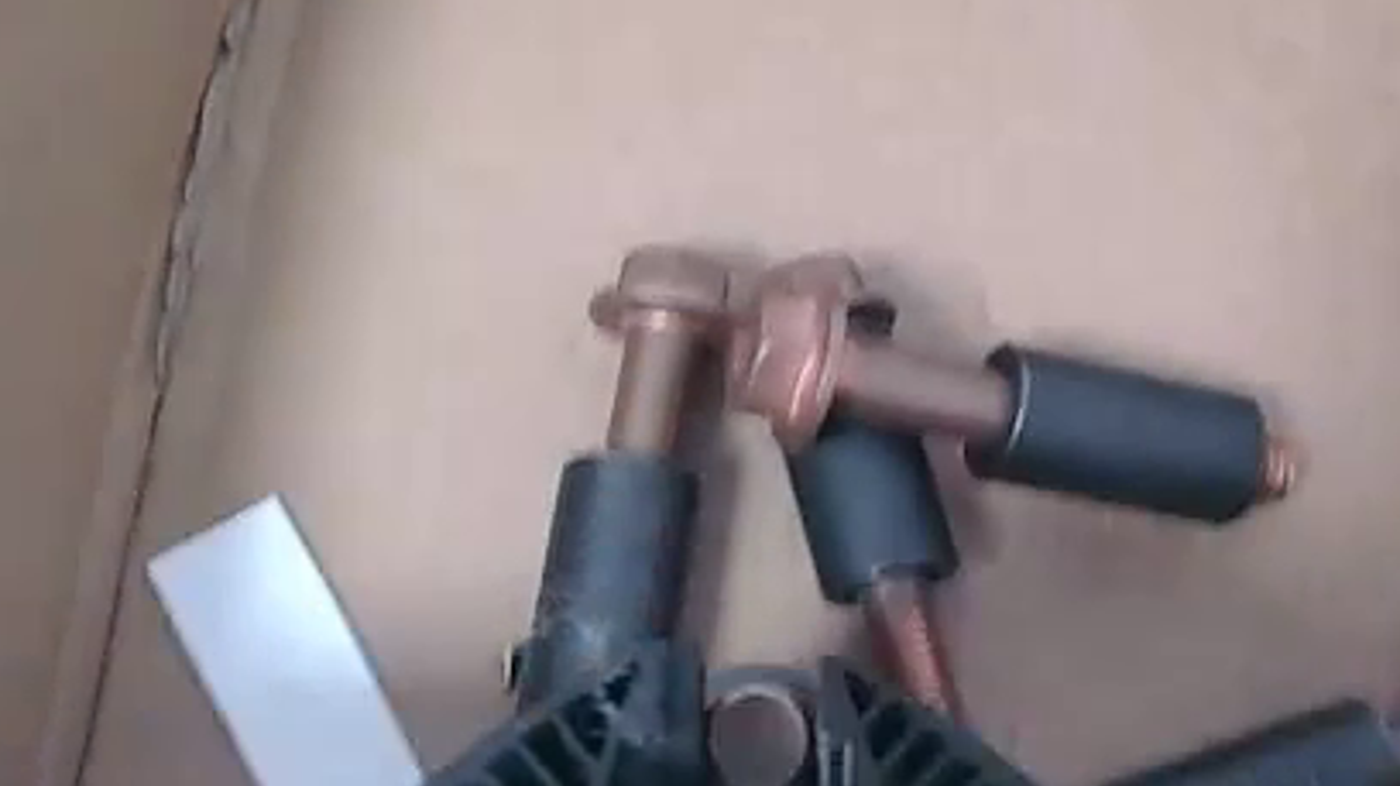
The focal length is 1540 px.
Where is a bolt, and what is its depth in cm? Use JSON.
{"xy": [667, 307], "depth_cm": 20.1}
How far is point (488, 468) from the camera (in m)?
0.207
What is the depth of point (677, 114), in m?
0.227
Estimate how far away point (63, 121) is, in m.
0.177
